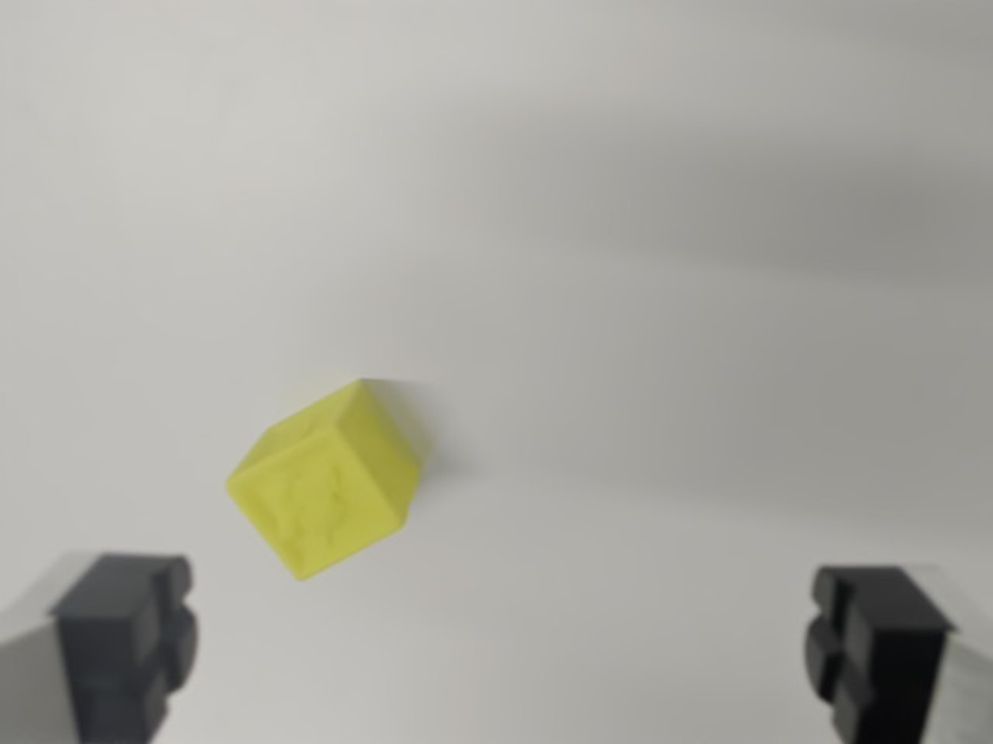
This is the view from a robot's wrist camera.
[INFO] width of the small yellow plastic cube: 7.4 centimetres
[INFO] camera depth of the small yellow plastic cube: 32.1 centimetres
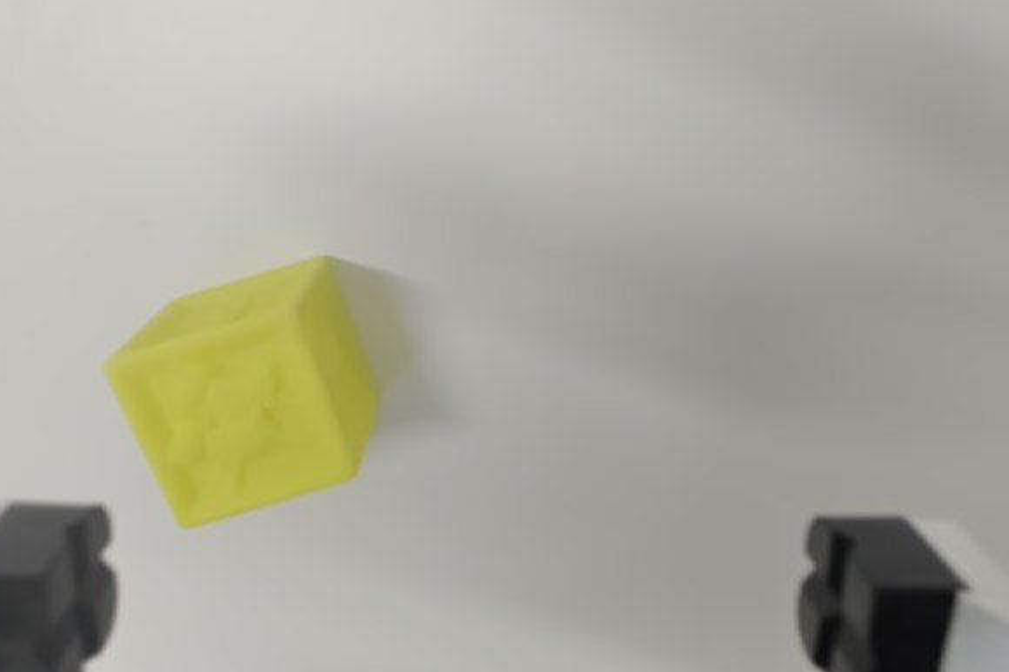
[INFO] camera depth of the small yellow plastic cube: 24.1 centimetres
